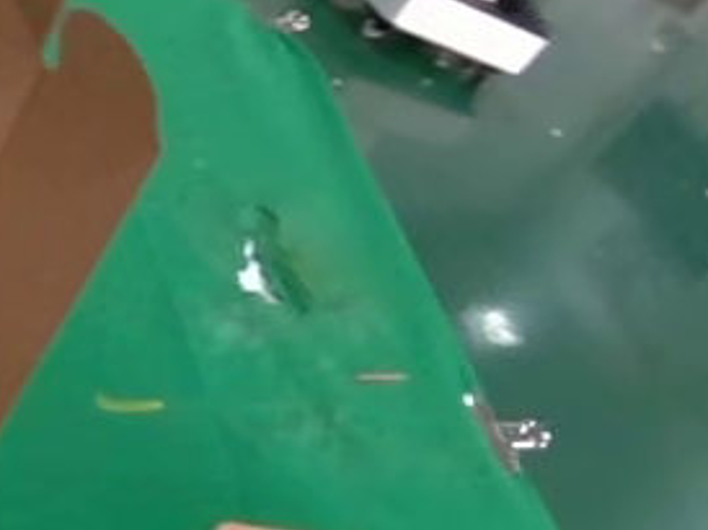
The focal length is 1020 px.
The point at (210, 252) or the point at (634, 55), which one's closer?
The point at (210, 252).
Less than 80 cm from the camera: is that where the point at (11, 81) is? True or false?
True.
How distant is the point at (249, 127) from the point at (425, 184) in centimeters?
189.1 cm.
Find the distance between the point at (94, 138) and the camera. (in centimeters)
32.6 cm.
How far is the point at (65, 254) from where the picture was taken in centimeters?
34.9 cm.
